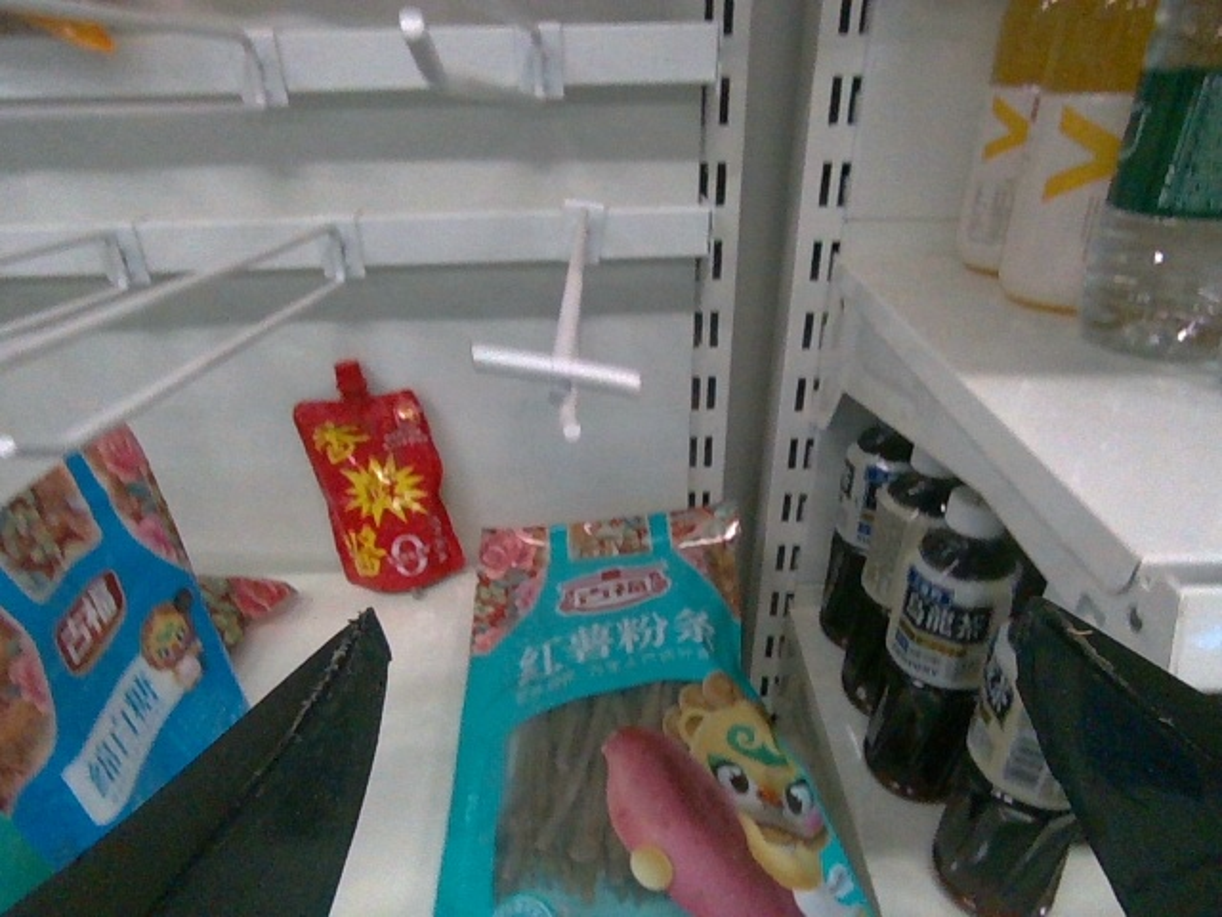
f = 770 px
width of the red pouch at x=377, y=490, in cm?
about 8.8 centimetres

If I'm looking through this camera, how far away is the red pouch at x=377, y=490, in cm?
about 55.5 centimetres

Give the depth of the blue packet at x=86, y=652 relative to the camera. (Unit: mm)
about 302 millimetres

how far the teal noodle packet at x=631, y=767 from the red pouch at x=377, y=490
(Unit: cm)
about 28.4 centimetres

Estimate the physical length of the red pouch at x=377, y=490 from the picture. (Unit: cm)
about 17.4 centimetres

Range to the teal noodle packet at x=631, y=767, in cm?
about 38.5 centimetres

